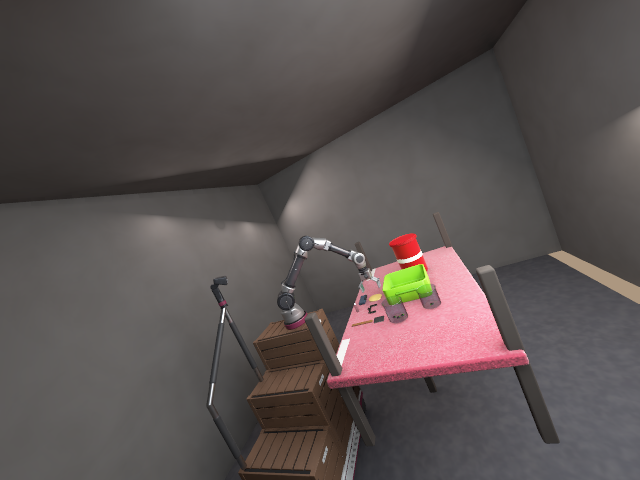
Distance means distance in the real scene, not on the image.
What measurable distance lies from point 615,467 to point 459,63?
10.171 feet

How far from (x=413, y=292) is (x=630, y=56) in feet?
5.462

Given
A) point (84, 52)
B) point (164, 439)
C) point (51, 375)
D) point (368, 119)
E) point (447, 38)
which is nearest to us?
point (84, 52)

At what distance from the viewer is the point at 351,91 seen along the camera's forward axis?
192.2 cm

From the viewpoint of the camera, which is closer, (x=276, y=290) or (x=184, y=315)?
(x=184, y=315)

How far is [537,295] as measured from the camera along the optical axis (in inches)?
85.68

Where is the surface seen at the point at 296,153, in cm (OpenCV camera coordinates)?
(-28.9, -106.5, 294.3)

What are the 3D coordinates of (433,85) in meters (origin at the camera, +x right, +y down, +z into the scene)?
(1.258, -1.712, 2.649)

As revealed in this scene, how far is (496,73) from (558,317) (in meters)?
2.392

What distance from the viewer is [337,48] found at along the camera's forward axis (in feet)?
4.293

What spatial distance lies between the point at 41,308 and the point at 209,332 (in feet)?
3.494

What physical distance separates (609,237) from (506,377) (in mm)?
1439

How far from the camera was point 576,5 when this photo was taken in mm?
1416

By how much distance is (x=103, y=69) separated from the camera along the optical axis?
2.749 ft

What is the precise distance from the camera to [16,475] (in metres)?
1.063

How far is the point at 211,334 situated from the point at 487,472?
6.696ft

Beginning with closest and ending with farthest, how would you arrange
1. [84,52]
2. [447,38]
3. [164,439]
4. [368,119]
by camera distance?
[84,52]
[164,439]
[447,38]
[368,119]

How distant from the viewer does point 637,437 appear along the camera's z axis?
1.077m

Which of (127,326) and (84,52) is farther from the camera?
(127,326)

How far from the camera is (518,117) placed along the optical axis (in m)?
2.463

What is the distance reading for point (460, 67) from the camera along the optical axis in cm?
253.7

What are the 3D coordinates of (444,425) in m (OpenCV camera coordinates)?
(0.770, 1.147, 1.478)

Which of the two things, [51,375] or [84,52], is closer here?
[84,52]
